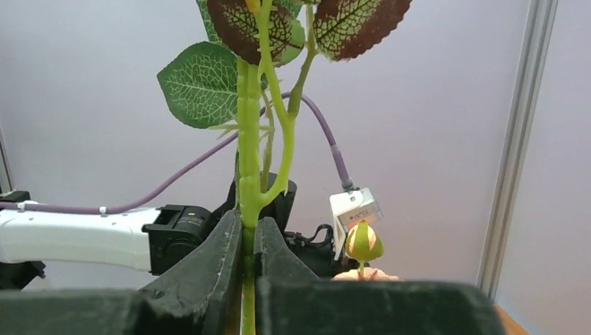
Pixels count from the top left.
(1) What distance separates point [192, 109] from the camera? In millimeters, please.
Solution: Roughly 141mm
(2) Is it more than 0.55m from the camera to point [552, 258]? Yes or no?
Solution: Yes
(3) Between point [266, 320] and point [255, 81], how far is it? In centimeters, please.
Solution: Roughly 9.2cm
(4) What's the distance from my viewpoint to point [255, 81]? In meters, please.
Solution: Roughly 0.115m
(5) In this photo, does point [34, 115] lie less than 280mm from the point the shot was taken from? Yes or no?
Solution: No
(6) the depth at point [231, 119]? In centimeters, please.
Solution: Roughly 13.7cm
